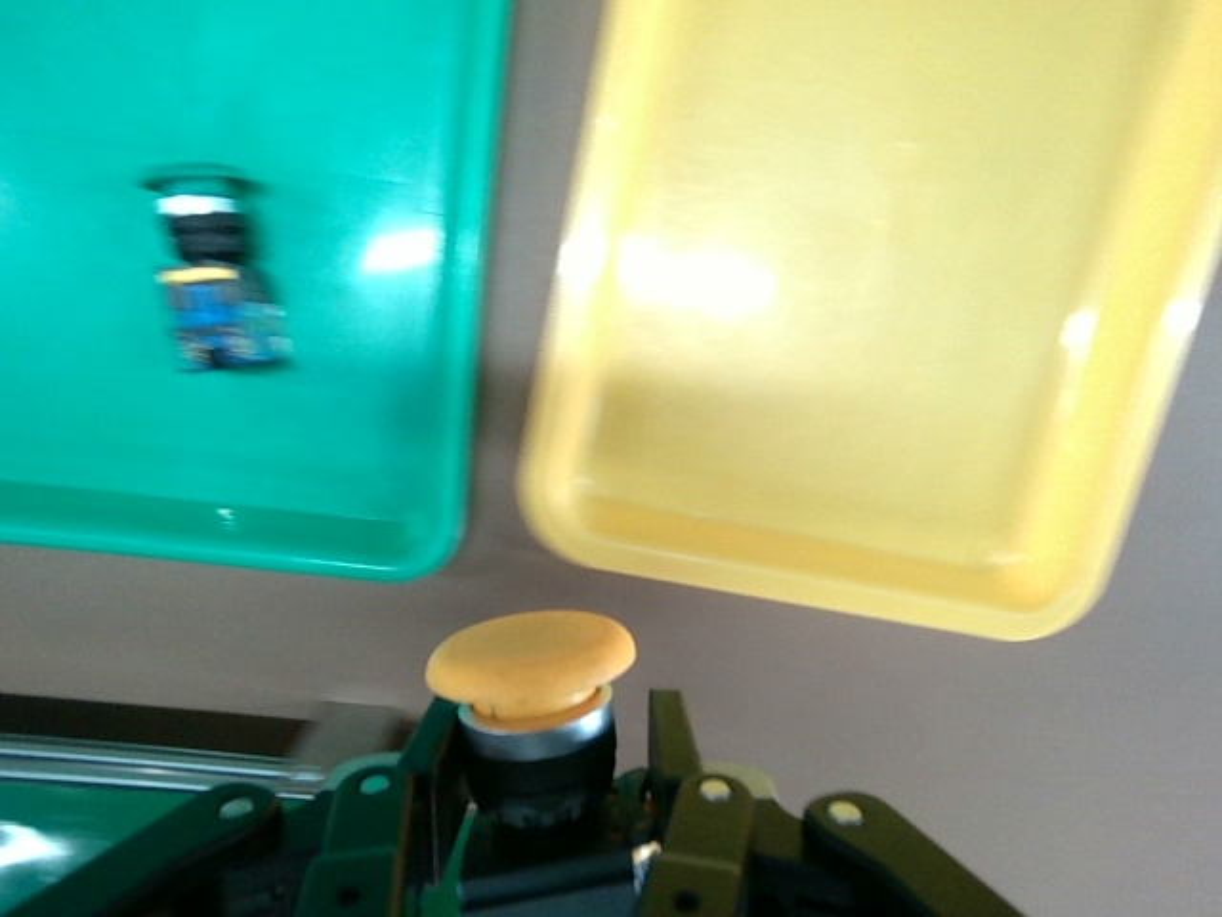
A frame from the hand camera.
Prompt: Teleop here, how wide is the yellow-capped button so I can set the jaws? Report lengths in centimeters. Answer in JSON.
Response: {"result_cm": 3.8}

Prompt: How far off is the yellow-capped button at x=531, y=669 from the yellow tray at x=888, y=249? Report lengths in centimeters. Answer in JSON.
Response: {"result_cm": 26.8}

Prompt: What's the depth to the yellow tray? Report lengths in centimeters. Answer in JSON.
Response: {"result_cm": 32.6}

